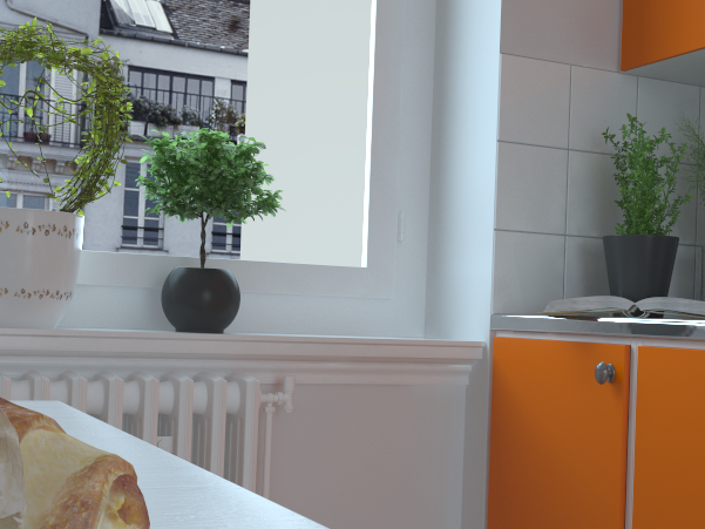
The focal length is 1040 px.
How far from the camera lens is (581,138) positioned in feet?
7.56

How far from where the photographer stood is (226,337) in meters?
1.94

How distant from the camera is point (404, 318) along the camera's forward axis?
240 cm

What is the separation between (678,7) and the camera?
2.20 m

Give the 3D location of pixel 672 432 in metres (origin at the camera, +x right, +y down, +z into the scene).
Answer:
(0.52, 0.27, 1.71)

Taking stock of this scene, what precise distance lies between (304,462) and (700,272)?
3.45 feet

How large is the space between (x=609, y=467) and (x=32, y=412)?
1.69 meters

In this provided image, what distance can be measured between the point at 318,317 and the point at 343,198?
0.89 ft

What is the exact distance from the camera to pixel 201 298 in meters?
1.96

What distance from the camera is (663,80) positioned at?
2419 mm

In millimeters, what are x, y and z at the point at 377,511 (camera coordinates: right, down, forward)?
(51, 515, 2152)

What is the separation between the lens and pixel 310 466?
2086 millimetres

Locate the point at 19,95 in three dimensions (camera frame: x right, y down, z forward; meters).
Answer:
(-0.65, -0.33, 2.01)

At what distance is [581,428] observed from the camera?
191 cm

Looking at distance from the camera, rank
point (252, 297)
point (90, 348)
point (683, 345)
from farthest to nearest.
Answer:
1. point (252, 297)
2. point (90, 348)
3. point (683, 345)

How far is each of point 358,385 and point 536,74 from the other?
2.51 feet

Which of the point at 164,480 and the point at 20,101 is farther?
the point at 20,101

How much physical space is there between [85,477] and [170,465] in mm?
262

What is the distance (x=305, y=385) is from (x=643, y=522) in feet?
2.28

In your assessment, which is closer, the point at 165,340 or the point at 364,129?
the point at 165,340

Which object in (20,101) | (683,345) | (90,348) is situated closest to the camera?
(683,345)

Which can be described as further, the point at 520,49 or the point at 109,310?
the point at 520,49

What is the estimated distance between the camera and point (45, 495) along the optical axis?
0.85 feet
